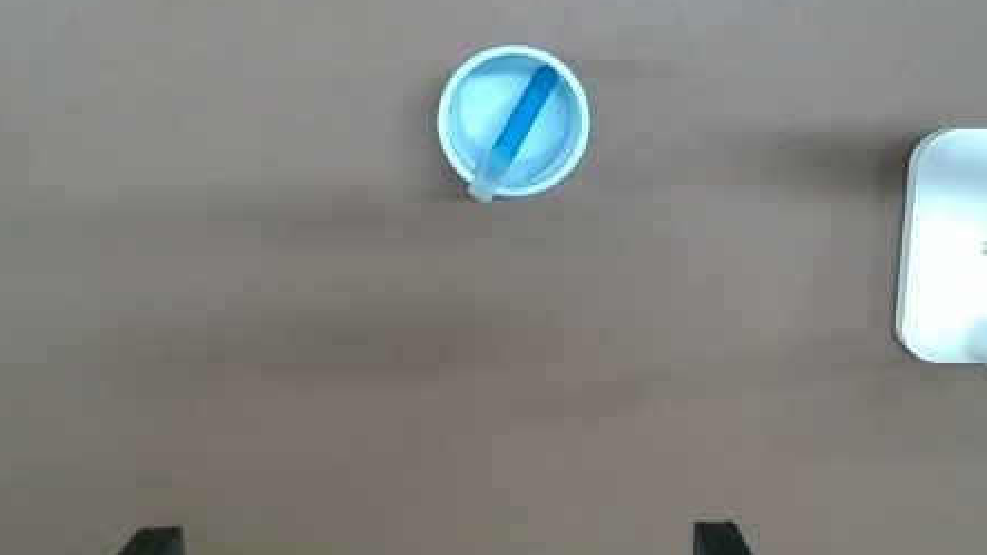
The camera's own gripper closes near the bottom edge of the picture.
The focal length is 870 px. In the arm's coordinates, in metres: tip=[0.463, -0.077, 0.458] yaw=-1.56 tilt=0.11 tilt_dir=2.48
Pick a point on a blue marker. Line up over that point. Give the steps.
Blue marker: pixel (520, 130)
Going straight down, the gripper lands at: (518, 178)
Offset right in the picture ≈ 0.003 m
Offset up in the picture ≈ 0.041 m
Picture right, in the arm's axes = (cos(yaw), sin(yaw)) = (cos(-1.56), sin(-1.56)) = (0.011, -1.000)
Picture up, in the arm's axes = (-sin(yaw), cos(yaw)) = (1.000, 0.011)
Move = offset right × picture right + offset up × picture up = 0.003 × (0.011, -1.000) + 0.041 × (1.000, 0.011) = (0.041, -0.003) m
Target = tip + move = (0.463, -0.077) + (0.041, -0.003) = (0.504, -0.080) m
Length of the move = √(0.041² + (-0.003)²) = 0.041 m
Lined up already (within 0.02 m)? 0.041 ≥ 0.02, so no
